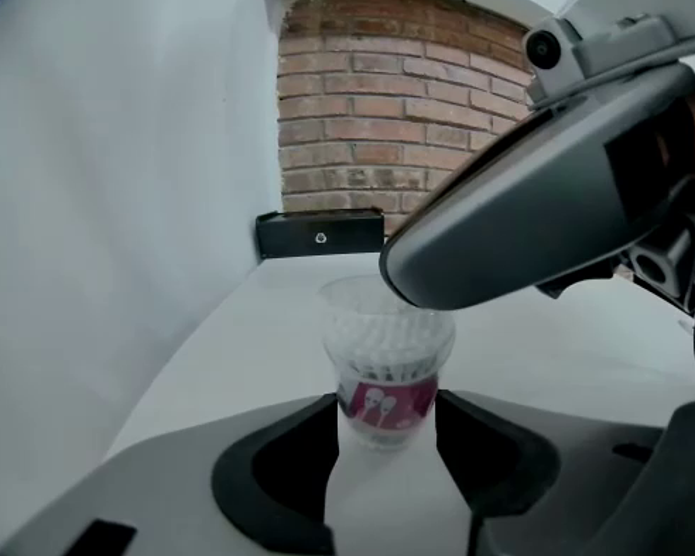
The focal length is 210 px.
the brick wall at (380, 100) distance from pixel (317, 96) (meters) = 0.148
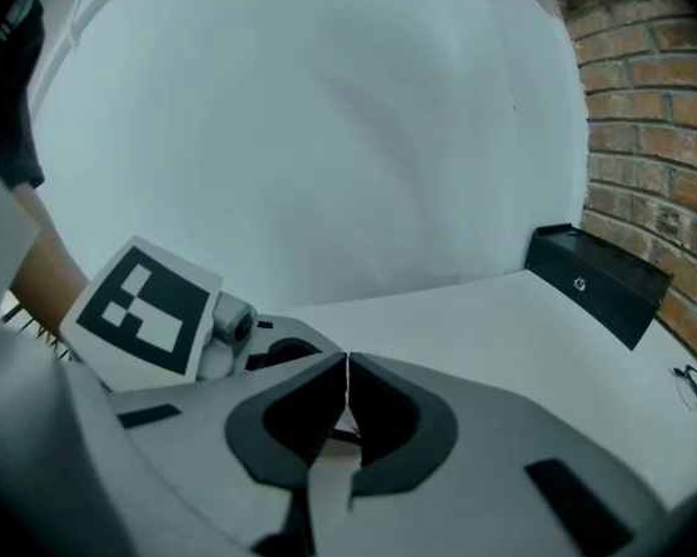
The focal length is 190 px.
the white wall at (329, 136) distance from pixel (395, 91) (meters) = 0.136
